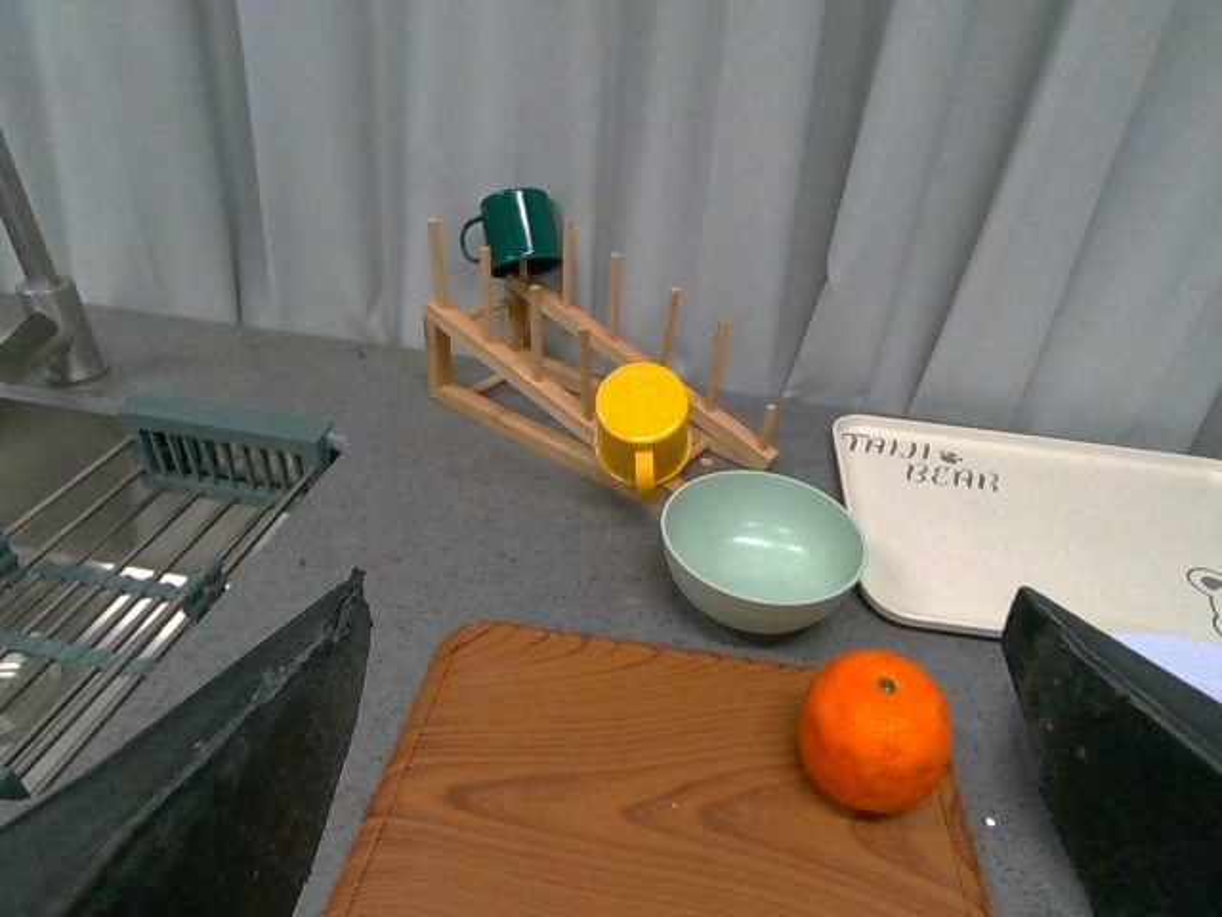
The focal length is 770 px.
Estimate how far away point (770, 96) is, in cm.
62.7
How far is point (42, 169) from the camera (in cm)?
79.9
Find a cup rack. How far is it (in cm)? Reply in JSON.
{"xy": [482, 342], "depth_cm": 67.5}
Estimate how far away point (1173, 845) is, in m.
0.073
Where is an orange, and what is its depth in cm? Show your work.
Pixel: (875, 715)
Endpoints: (874, 650), (874, 812)
Span in pixels = 812 - 650 = 162 px
Real span: about 7.8 cm
Depth = focal length * real span / span in pixels = 770 * 7.8 / 162 = 37.1 cm
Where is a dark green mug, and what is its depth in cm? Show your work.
Pixel: (516, 214)
Endpoints: (504, 189), (512, 269)
Span in pixels = sqrt((512 - 504)^2 + (269 - 189)^2) = 80 px
Real span: about 7.2 cm
Depth = focal length * real span / span in pixels = 770 * 7.2 / 80 = 69.3 cm
